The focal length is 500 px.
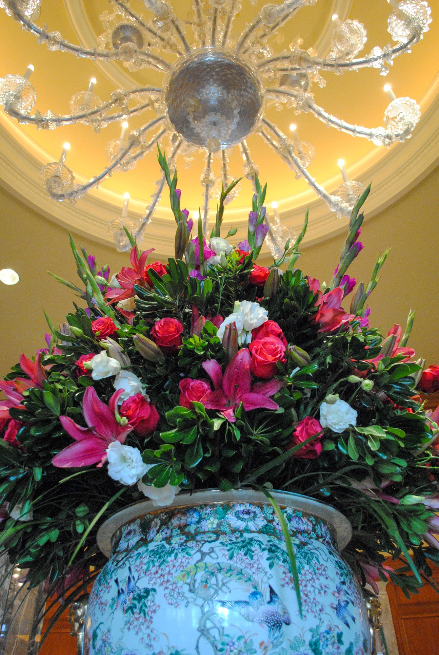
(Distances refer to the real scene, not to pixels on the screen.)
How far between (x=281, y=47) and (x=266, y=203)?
1.23 metres

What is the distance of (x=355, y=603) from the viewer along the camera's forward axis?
0.47m

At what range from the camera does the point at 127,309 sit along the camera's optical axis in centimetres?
70

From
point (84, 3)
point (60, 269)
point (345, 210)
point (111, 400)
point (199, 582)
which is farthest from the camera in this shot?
point (60, 269)

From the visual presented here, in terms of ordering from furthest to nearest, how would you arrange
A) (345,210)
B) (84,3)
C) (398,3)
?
(84,3) → (345,210) → (398,3)

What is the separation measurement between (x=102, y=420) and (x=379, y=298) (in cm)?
431

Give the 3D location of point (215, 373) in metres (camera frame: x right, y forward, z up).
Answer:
(0.00, 0.54, -0.05)

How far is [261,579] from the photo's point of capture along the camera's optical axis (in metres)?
0.44

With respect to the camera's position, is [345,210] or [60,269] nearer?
[345,210]

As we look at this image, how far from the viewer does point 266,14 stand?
1822 mm

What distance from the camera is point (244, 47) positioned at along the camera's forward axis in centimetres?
204

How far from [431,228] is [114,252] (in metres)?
2.64

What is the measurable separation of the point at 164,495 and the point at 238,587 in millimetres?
112

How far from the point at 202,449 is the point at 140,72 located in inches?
140

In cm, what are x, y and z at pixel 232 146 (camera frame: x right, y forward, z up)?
(5, 183, 67)

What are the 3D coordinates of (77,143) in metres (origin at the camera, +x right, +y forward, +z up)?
(-1.11, 3.90, 1.44)

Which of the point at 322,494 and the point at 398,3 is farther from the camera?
the point at 398,3

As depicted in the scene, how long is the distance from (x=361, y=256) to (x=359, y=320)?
3.92 meters

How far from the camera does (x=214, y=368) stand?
21.1 inches

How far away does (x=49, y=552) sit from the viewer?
610 millimetres

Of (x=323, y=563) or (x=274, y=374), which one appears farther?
(x=274, y=374)

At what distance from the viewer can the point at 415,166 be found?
3674 millimetres

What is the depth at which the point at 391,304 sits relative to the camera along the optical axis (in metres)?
4.49
